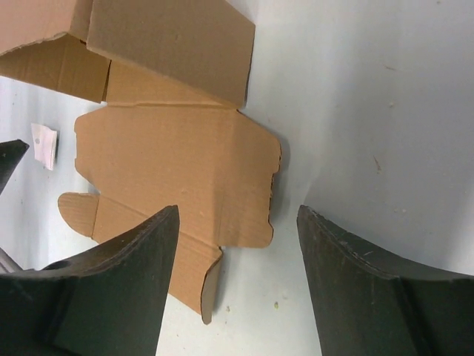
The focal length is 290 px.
Projected onto the approach axis, the distance from the fingertips to the tiny white scrap comes to 20.7 centimeters.
Relative to the jaws, the side-to-side position of the tiny white scrap is 27.5 centimeters left.
